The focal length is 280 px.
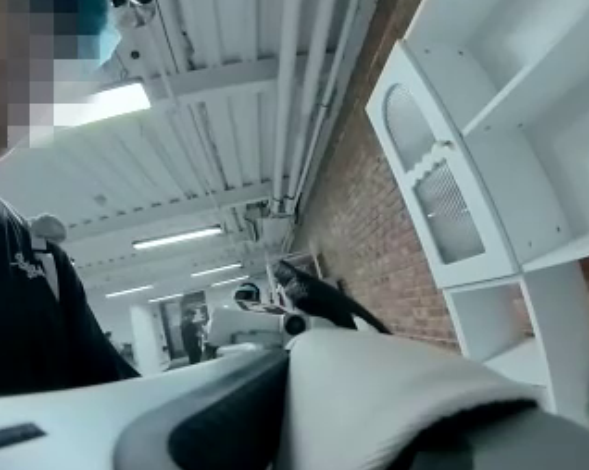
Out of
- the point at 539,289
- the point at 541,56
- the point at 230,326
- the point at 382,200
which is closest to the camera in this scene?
the point at 230,326

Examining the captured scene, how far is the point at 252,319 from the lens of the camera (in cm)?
24.0

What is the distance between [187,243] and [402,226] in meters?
2.91

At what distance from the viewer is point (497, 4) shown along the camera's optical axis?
1.653ft

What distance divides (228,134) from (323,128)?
3.029 ft

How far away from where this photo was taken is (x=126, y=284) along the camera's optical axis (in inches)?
137.37

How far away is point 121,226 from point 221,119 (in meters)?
2.03

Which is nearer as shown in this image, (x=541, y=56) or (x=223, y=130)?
(x=541, y=56)

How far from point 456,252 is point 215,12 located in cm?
172.0

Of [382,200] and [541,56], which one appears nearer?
[541,56]

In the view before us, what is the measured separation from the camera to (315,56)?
52.56 inches

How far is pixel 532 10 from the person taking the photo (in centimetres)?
42.7

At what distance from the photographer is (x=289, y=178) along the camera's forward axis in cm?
280.1

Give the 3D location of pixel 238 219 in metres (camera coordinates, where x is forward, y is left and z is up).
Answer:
(3.641, 0.743, 0.203)

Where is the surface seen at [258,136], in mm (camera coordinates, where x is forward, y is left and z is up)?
(2602, 355, 957)

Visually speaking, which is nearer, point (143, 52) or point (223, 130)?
point (143, 52)

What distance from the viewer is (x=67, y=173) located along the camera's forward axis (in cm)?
226.3

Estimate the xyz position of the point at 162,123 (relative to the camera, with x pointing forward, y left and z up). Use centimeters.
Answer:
(209.6, 110.1, 91.2)

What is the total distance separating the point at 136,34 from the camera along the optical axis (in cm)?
127.4

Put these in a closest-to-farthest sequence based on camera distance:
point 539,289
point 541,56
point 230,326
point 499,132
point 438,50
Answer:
point 230,326, point 541,56, point 539,289, point 499,132, point 438,50

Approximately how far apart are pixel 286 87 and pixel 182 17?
2.452 ft

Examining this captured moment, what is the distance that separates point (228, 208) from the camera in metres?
3.56

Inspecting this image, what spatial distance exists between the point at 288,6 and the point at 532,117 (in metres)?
1.08
